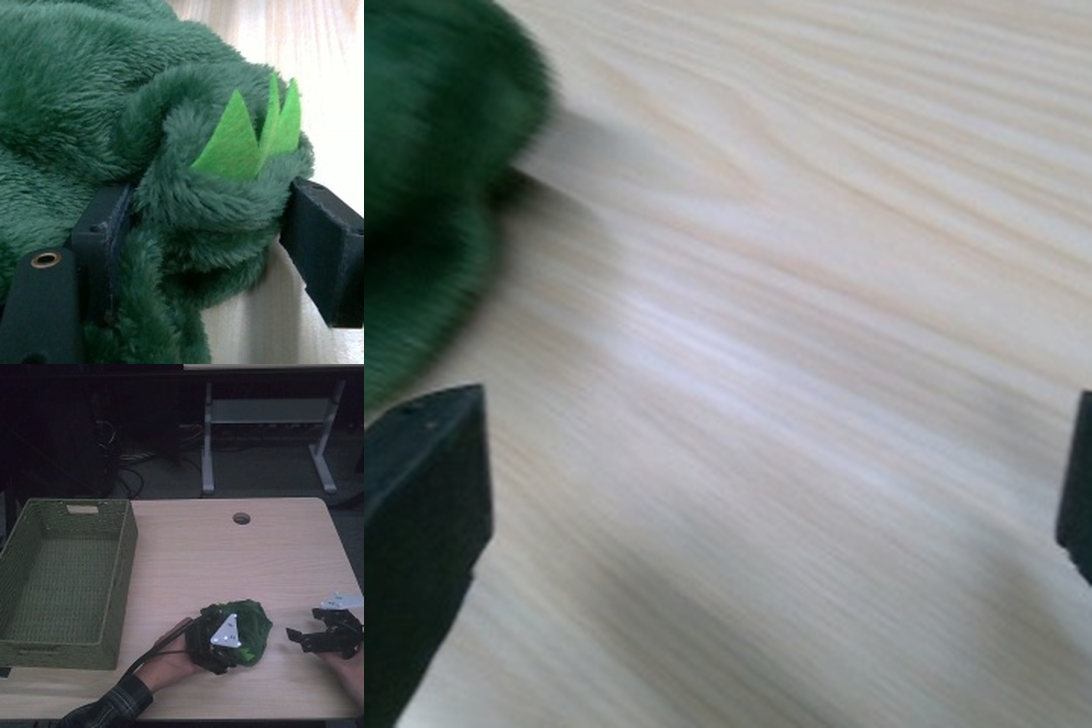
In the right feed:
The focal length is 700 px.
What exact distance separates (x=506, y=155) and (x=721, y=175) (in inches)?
1.92

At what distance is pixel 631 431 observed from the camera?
0.13 metres

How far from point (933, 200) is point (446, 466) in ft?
0.39

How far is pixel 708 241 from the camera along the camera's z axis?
15.4 centimetres

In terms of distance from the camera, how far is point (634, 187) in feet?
0.54

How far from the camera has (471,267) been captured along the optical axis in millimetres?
147

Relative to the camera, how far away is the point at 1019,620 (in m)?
0.11

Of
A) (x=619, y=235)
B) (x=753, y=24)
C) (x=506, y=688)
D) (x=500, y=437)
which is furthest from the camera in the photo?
(x=753, y=24)

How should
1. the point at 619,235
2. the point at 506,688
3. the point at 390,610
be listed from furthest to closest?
the point at 619,235
the point at 506,688
the point at 390,610

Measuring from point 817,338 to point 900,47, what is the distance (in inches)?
3.62

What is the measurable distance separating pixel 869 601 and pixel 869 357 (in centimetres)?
4.6

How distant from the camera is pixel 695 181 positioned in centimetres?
16.3

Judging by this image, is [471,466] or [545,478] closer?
[471,466]

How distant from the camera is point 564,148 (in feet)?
0.56

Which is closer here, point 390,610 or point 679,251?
point 390,610

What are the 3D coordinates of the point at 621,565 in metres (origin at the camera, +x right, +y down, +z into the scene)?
(-0.018, 0.035, 0.119)

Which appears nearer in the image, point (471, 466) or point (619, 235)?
point (471, 466)

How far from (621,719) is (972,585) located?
0.06m

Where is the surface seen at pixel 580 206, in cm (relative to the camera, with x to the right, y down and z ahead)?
(-3.5, -3.7, 16.2)

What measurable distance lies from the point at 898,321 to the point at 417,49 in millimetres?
105

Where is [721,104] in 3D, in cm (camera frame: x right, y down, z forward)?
(-0.2, -6.6, 17.6)

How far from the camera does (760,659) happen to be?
4.35 inches

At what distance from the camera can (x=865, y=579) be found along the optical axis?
116mm
